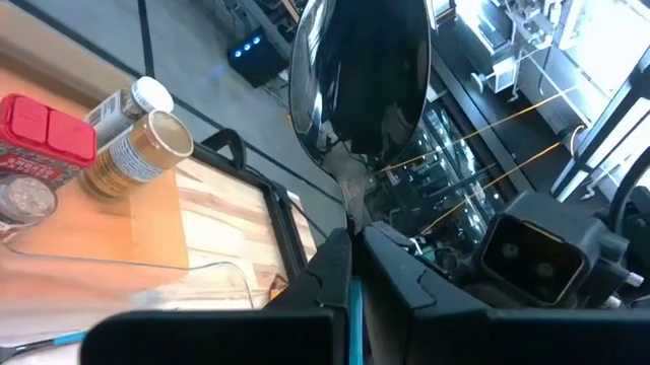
The range from the camera to the glossy black bowl at (358,86) is 0.10 m.
The straight-line distance between the glossy black bowl at (358,86) and the spot at (291,296) is 0.06 m.
Relative to the spot at (291,296), the spot at (407,68) is further back by 0.03 m.
As for the spot at (169,105) and the spot at (523,37), the farther away is the spot at (523,37).
The range from the camera to the spot at (287,137) is 4.10 m.
The camera sees the spot at (587,72) at a depth of 2.97 m.
The spot at (561,64) sits 3.26 m from the camera.
